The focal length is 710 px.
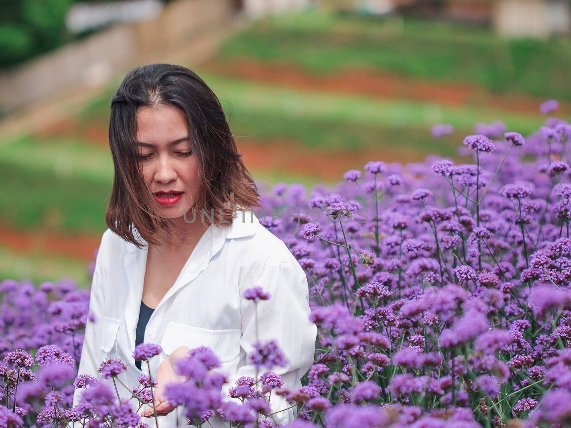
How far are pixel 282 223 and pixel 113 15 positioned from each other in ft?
57.4

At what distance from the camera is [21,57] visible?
50.9 ft

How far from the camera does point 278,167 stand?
10718 mm

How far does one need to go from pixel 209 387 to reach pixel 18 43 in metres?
14.3

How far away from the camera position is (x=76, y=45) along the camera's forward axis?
636 inches

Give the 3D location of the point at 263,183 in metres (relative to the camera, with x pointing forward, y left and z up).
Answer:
(4.21, 0.13, 0.18)

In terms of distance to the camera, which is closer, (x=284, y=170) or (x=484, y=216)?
(x=484, y=216)

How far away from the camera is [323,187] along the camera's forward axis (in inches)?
160

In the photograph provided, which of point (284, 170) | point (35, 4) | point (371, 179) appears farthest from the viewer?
point (35, 4)

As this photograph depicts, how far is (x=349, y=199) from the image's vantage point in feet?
13.5

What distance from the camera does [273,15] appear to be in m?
15.2

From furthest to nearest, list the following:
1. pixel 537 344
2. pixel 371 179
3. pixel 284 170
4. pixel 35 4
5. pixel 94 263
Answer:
pixel 35 4 > pixel 284 170 > pixel 94 263 > pixel 371 179 > pixel 537 344

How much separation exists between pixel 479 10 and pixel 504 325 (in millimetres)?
14878

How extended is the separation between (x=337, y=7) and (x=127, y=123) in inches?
604

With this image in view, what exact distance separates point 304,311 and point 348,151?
29.1 ft

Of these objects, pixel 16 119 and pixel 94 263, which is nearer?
pixel 94 263

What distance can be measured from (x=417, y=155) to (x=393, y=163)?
22.2ft

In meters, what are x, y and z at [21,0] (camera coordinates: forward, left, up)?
(14.00, 5.24, 4.24)

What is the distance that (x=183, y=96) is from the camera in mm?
2323

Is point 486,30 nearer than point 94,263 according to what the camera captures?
No

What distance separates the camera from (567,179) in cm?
350

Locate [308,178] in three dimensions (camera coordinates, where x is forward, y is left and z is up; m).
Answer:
(10.26, -0.34, 0.52)

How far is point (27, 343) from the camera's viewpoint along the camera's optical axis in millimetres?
2948
